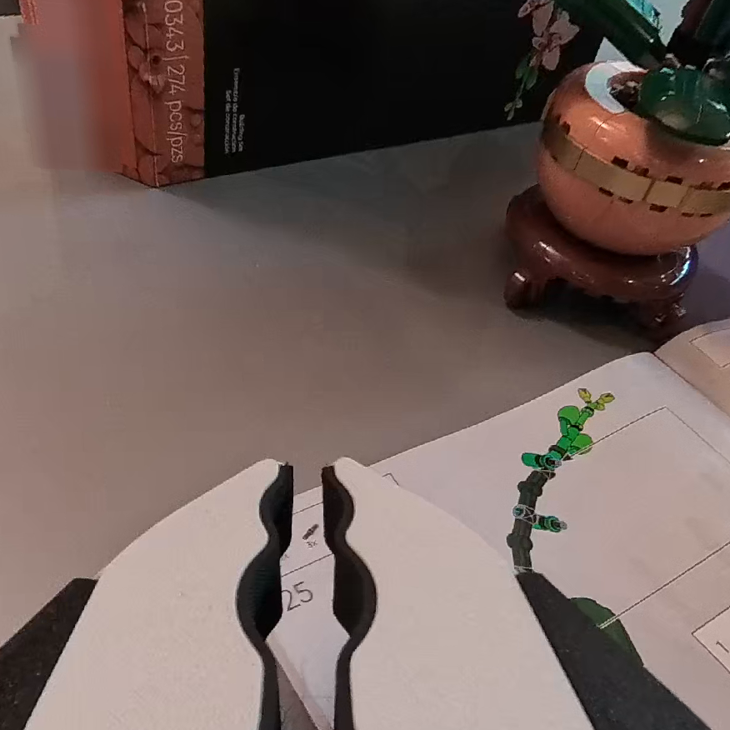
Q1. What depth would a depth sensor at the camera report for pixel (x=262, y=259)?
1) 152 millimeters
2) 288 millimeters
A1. 2)

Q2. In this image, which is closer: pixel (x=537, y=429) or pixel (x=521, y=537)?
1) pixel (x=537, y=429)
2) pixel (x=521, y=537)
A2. 2)

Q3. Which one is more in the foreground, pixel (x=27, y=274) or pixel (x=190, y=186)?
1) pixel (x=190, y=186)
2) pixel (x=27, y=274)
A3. 2)

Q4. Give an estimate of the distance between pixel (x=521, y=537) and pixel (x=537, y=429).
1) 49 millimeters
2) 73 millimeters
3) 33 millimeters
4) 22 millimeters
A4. 1)

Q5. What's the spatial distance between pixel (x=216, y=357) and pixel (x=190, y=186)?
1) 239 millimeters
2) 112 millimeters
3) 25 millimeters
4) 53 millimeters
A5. 2)

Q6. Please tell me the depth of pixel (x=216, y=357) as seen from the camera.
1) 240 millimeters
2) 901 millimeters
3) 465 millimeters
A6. 1)

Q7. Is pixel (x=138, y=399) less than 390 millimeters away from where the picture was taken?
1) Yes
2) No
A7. 1)

